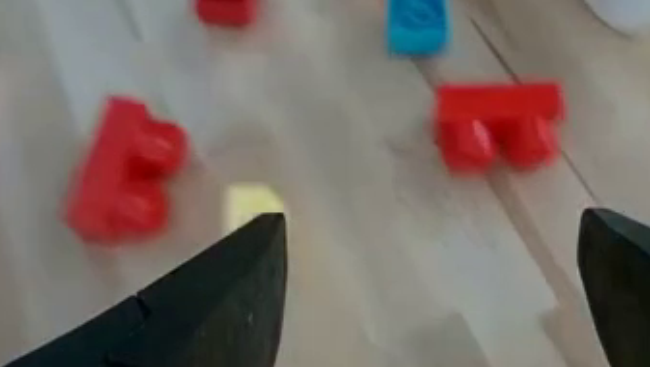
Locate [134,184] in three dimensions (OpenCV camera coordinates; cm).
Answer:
(-8.6, 0.0, 29.8)

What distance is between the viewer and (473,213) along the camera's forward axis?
30.9 cm

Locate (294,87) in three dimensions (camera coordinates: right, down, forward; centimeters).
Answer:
(-1.6, -5.2, 34.3)

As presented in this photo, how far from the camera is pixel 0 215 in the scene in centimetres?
32.1

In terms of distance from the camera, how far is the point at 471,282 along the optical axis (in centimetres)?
29.5

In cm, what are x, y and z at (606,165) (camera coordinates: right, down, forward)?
(14.6, -0.9, 31.5)

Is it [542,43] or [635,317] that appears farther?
[542,43]

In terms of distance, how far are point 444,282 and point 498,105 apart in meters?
0.088

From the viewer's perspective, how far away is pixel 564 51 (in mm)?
344

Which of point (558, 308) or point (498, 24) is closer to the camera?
point (558, 308)

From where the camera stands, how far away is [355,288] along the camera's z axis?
297mm

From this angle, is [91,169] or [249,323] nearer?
[249,323]

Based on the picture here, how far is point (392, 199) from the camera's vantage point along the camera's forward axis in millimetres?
314

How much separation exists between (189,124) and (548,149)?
0.183 m

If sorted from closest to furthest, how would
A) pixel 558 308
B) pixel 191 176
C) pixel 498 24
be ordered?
pixel 558 308 < pixel 191 176 < pixel 498 24

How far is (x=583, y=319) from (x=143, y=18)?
28.4 cm

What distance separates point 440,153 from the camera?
0.322m

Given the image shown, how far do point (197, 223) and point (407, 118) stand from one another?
0.390 feet

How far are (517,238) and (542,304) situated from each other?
0.033 metres

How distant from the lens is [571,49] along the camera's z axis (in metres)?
0.345

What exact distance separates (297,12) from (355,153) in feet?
0.319

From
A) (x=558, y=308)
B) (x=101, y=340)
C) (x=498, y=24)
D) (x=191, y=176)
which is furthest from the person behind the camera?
(x=498, y=24)

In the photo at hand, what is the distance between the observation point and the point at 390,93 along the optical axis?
13.33 inches
